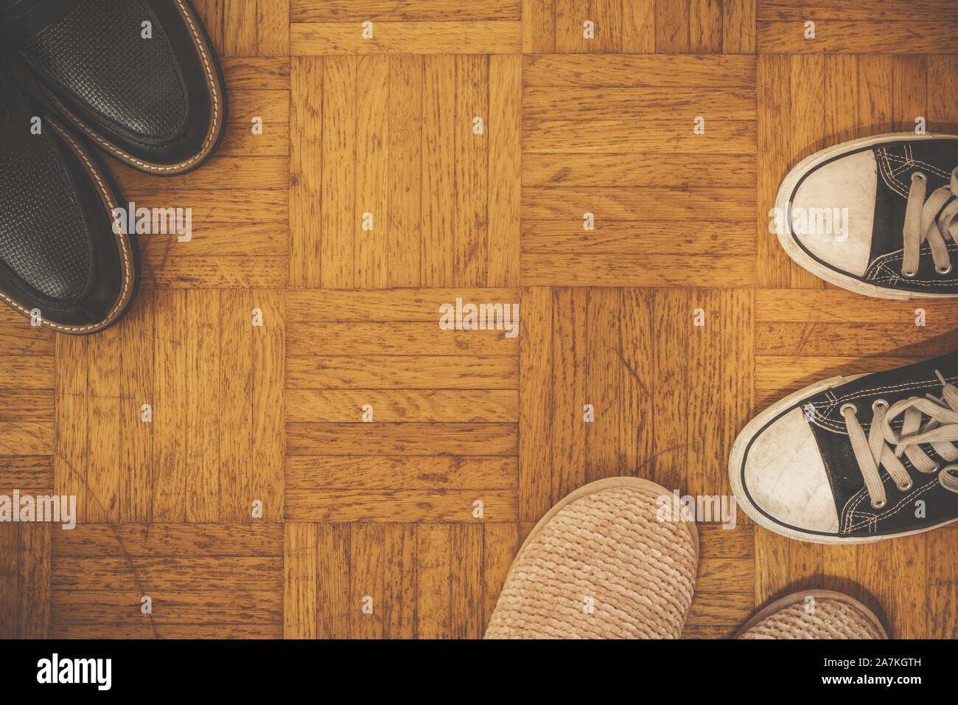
Question: how far away is the surface at (472,568) from the white rubber toe bumper at (838,211)
A: 33 centimeters B: 17 centimeters C: 5 centimeters D: 9 centimeters
Answer: A

Question: Can you measure the surface at (316,367) to the pair of beige slippers at (638,577)?
A: 24 centimeters B: 12 centimeters C: 52 centimeters
Answer: A

Question: Work out how far the pair of beige slippers at (638,577) is from the camera's viewpoint.
A: 92 centimeters B: 200 centimeters C: 43 centimeters
Answer: C

Question: How far back from the lens is the white rubber toe bumper at (838,211)?
A: 9 centimeters B: 44 centimeters C: 20 centimeters
Answer: B

